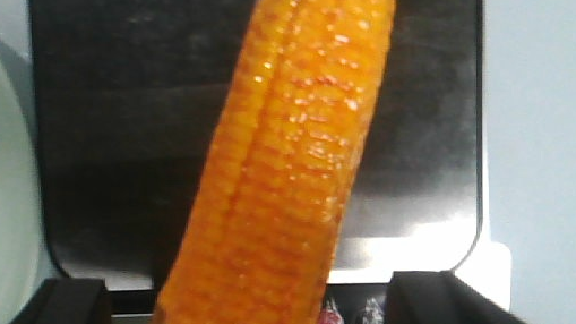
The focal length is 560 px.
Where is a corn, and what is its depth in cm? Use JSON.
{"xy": [239, 301], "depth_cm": 13.2}
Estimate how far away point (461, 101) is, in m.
0.16
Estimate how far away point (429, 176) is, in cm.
16.5
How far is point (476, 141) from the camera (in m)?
0.16
